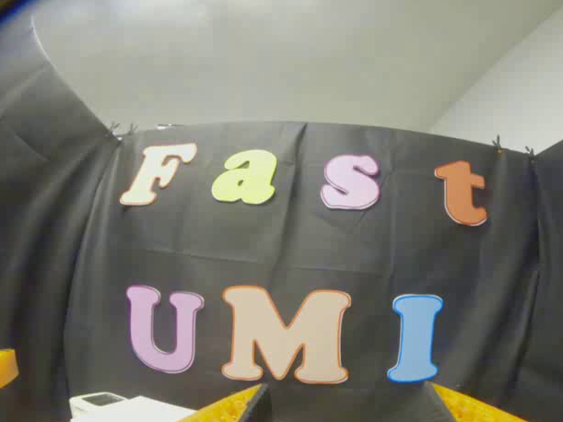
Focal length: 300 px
Tell me how far into the scene pixel (x=249, y=206) sits, measured from the camera. Answer in centimetres.
Around 95.7 centimetres
What is the true 3D distance from pixel (x=228, y=300) to pixel (x=184, y=196)? Answer in centimetres.
Around 41.5 centimetres
How far is pixel (x=392, y=228) from pixel (x=134, y=388)? Answer in centimetres.
Around 106.5 centimetres
